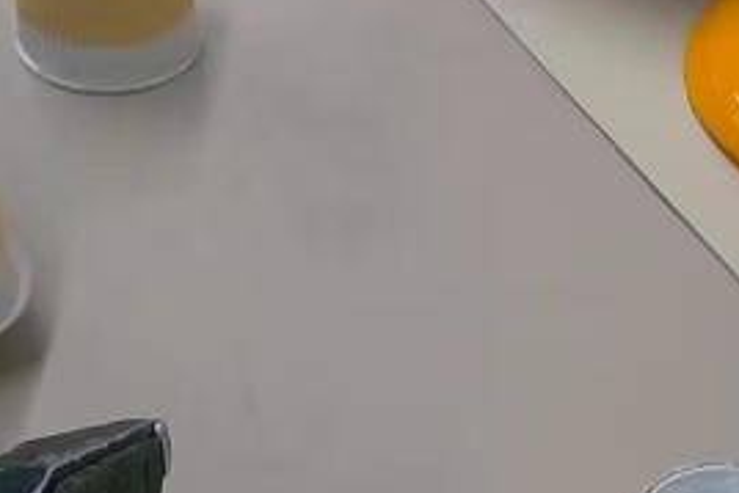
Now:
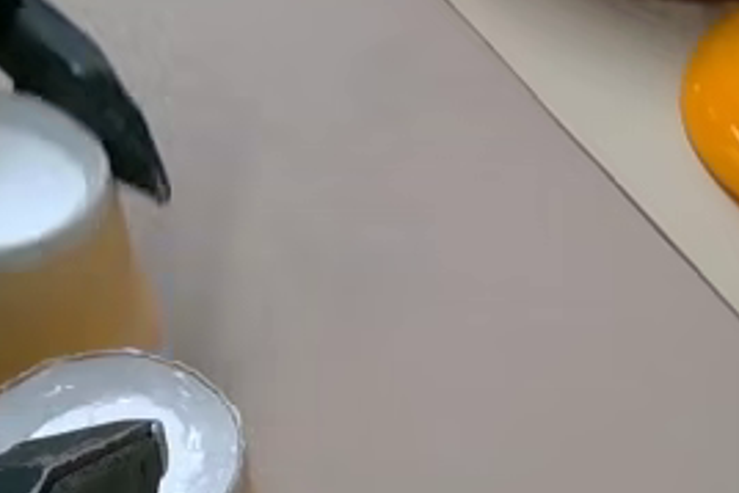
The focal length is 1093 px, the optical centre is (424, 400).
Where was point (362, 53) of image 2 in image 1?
[372, 24]
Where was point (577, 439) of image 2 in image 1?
[572, 390]
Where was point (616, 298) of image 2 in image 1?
[614, 257]
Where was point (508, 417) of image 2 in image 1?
[505, 369]
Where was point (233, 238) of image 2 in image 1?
[243, 200]
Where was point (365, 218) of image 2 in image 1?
[371, 182]
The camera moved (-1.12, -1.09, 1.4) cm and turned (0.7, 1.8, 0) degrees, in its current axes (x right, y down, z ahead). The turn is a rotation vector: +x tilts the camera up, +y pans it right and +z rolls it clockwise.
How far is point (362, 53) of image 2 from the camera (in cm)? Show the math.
Match in image 1: (372, 24)
Lens distortion: small
Without the rotation = (372, 24) rotated by (-0.7, -1.8, 0) degrees = (338, 38)
Parallax in x = 338 − 362 = -24 px
Pixels from centre = 338 − 424 = -86 px
Depth = (focal length × move right − pixels from centre × move ahead) ÷ parallax = (1093 × (-1.12) − (-86) × 1.4) ÷ (-24) = (-1224.16 − (-120.4)) ÷ (-24) = -1103.76 ÷ (-24) = 46.0 cm
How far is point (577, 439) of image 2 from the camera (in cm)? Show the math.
Match in image 1: (572, 390)
Lens distortion: small
Without the rotation = (572, 390) rotated by (-0.7, -1.8, 0) degrees = (537, 403)
Parallax in x = 537 − 577 = -40 px
Pixels from centre = 537 − 424 = 113 px
Depth = (focal length × move right − pixels from centre × move ahead) ÷ parallax = (1093 × (-1.12) − 113 × 1.4) ÷ (-40) = (-1224.16 − 158.2) ÷ (-40) = -1382.36 ÷ (-40) = 34.6 cm
